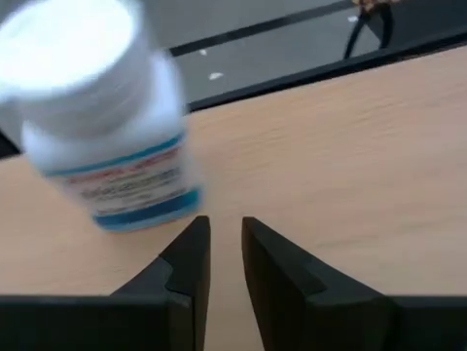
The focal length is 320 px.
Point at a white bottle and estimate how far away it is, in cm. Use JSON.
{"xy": [78, 71], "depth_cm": 6.8}
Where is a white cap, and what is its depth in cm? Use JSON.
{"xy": [67, 55], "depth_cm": 7.0}
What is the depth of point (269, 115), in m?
0.15
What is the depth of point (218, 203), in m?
0.14
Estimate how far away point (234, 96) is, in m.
0.20
